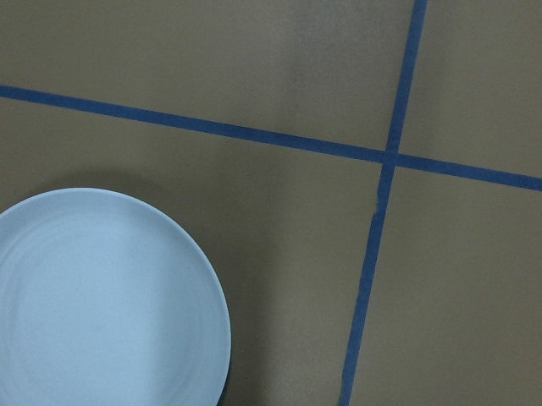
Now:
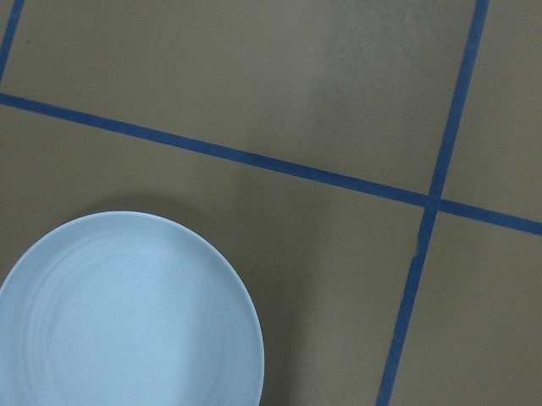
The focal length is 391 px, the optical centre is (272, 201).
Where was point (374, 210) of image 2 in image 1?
[333, 169]
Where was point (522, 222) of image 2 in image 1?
[478, 171]
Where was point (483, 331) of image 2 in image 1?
[445, 281]
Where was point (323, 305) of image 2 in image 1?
[287, 269]
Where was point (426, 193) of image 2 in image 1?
[383, 149]
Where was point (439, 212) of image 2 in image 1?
[396, 167]
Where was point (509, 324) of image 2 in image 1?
[470, 272]
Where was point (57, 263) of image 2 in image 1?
[11, 247]
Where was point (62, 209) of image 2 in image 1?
[12, 192]
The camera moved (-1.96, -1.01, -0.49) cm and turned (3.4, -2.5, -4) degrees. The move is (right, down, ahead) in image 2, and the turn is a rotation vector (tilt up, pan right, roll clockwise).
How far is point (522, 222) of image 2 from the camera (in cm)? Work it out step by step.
In image 1: (478, 171)
Lens distortion: small
Corrected for the turn = (478, 171) rotated by (-3.4, 2.5, 4) degrees = (501, 209)
Disparity in x = 501 - 522 = -21 px
Pixels from centre = 501 - 272 = 229 px
Depth = (focal length · move right - pixels from centre · move ahead) / disparity = (391 · (-1.96) - 229 · (-0.49)) / (-21) = (-766.36 - (-112.21)) / (-21) = -654.15 / (-21) = 31.1 cm
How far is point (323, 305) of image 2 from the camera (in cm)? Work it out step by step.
In image 1: (287, 269)
Lens distortion: small
Corrected for the turn = (287, 269) rotated by (-3.4, 2.5, 4) degrees = (299, 295)
Disparity in x = 299 - 323 = -24 px
Pixels from centre = 299 - 272 = 27 px
Depth = (focal length · move right - pixels from centre · move ahead) / disparity = (391 · (-1.96) - 27 · (-0.49)) / (-24) = (-766.36 - (-13.23)) / (-24) = -753.13 / (-24) = 31.4 cm
